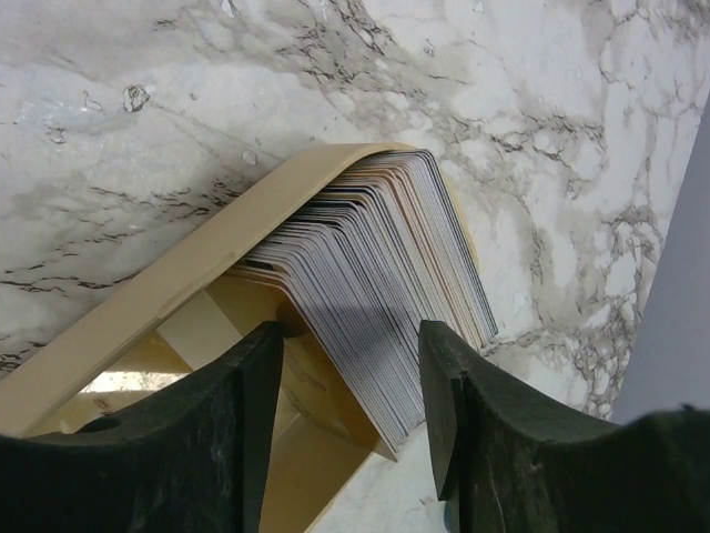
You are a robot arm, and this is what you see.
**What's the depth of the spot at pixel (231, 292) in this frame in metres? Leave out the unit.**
0.158

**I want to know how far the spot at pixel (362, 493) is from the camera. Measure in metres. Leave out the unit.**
0.251

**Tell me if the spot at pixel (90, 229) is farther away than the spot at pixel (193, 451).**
Yes

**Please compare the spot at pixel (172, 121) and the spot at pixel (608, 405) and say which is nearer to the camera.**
spot at pixel (172, 121)

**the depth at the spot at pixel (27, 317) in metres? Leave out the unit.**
0.144

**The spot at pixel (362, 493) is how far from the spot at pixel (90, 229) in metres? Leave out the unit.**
0.185

